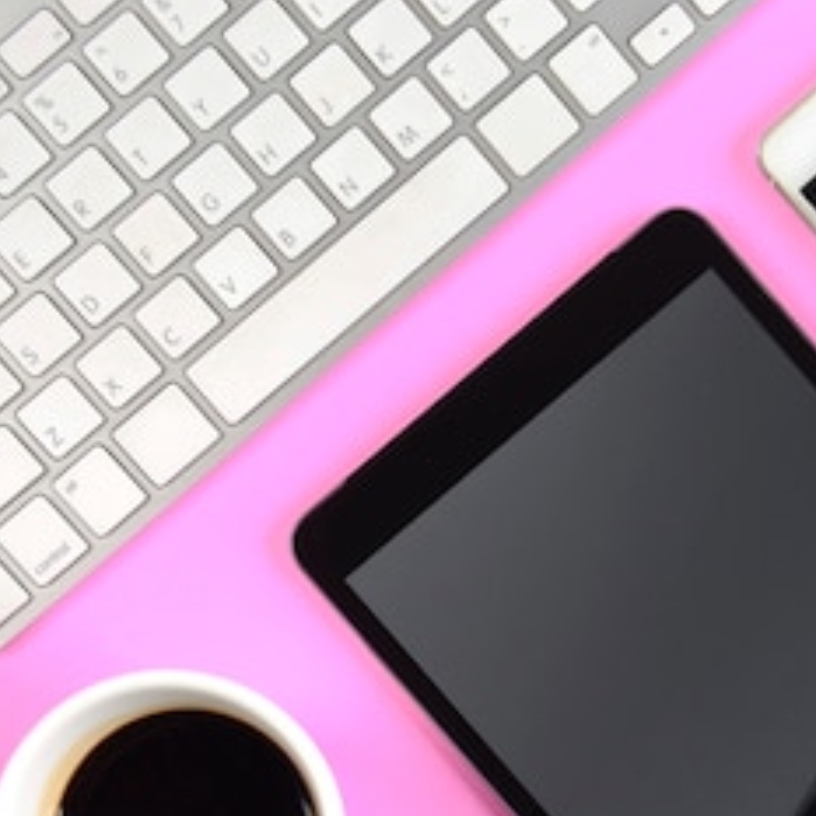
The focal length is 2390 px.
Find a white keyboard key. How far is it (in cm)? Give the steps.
Position in the image: (348, 281)
Endpoints: (208, 400), (488, 162)
Apparent size = √((488 − 208)² + (400 − 162)²) = 367 px
Real size ≈ 9.3 cm
Depth = focal length × real size / apparent size = 2390 × 9.3 / 367 = 60.6 cm
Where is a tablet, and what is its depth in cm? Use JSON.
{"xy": [737, 667], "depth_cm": 60.7}
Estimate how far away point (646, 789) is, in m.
0.607
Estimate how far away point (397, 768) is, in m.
0.616
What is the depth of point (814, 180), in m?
0.607
